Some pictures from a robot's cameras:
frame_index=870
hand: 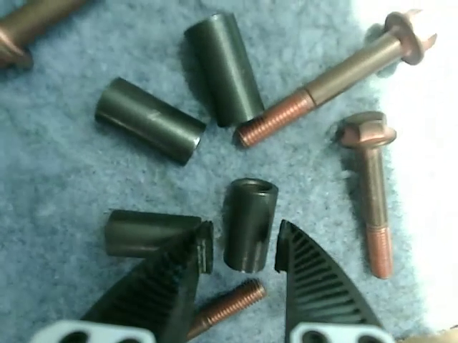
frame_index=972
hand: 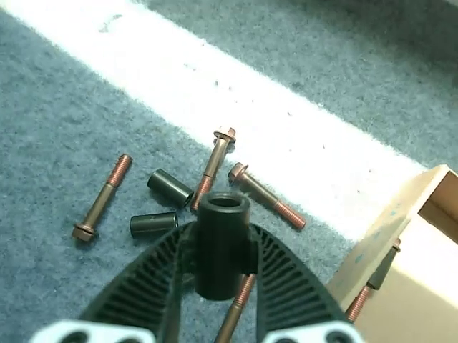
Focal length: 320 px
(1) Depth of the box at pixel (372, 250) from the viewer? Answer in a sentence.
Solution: The range from the camera to the box at pixel (372, 250) is 8.9 inches.
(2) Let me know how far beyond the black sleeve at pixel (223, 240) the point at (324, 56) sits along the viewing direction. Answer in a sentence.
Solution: Compared with the black sleeve at pixel (223, 240), the point at (324, 56) is farther from the lens by 7.7 inches.
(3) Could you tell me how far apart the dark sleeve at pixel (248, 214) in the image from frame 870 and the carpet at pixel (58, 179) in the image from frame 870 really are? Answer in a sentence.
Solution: As the crow flies, the dark sleeve at pixel (248, 214) in the image from frame 870 to the carpet at pixel (58, 179) in the image from frame 870 is 2.9 inches.
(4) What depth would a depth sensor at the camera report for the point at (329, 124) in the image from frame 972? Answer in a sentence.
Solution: The z-distance from the camera to the point at (329, 124) in the image from frame 972 is 11.5 inches.
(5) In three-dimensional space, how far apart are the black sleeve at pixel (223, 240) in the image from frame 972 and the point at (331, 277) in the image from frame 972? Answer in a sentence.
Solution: The black sleeve at pixel (223, 240) in the image from frame 972 and the point at (331, 277) in the image from frame 972 sit about 6.8 inches from each other.
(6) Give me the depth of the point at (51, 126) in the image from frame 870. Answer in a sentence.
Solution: From the lens, the point at (51, 126) in the image from frame 870 is about 4.6 inches away.
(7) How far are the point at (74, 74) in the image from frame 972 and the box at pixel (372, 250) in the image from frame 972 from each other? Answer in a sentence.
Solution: From the point at (74, 74) in the image from frame 972 to the box at pixel (372, 250) in the image from frame 972 it is 11.3 inches.
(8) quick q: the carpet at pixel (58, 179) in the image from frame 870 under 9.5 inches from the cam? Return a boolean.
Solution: true
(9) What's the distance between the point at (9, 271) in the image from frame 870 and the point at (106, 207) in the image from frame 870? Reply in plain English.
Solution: Straight-line distance, the point at (9, 271) in the image from frame 870 to the point at (106, 207) in the image from frame 870: 2.0 inches.
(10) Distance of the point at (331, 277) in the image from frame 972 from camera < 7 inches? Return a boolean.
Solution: false
